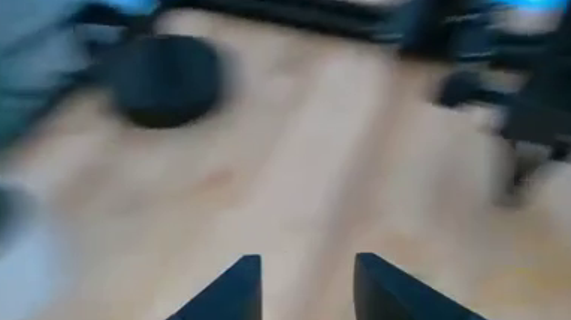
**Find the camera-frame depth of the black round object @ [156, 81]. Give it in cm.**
54.0

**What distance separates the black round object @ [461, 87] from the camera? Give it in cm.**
41.9

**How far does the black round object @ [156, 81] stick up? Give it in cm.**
2.7

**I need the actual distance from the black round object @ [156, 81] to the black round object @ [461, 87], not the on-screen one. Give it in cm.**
31.8

